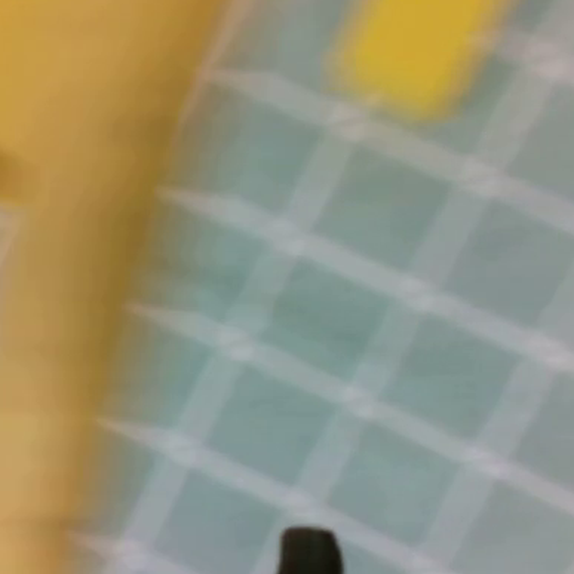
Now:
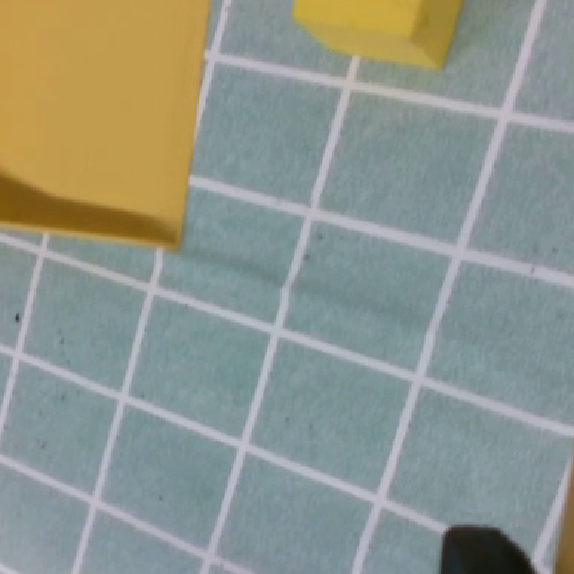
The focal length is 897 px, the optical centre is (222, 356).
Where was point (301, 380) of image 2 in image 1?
[223, 392]
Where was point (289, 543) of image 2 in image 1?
[198, 539]
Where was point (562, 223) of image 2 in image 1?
[461, 282]
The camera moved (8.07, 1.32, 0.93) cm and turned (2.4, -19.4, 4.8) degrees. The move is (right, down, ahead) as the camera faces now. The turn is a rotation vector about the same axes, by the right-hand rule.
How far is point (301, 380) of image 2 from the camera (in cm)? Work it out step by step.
Match in image 1: (223, 392)
Lens distortion: small
With the camera's turn undone = (223, 392) rotated by (-2.4, 19.4, -4.8) degrees = (544, 420)
Shift in x = 544 - 301 = 243 px
Pixels from centre = 544 - 222 = 322 px
Depth = (focal length * move right - pixels from centre * move ahead) / shift = (897 * 8.07 - 322 * 0.93) / 243 = (7238.79 - 299.46) / 243 = 6939.33 / 243 = 28.6 cm
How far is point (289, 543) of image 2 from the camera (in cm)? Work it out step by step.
Match in image 1: (198, 539)
Lens distortion: small
With the camera's turn undone = (198, 539) rotated by (-2.4, 19.4, -4.8) degrees = (531, 578)
Shift in x = 531 - 289 = 242 px
Pixels from centre = 531 - 222 = 309 px
Depth = (focal length * move right - pixels from centre * move ahead) / shift = (897 * 8.07 - 309 * 0.93) / 242 = (7238.79 - 287.37) / 242 = 6951.42 / 242 = 28.7 cm
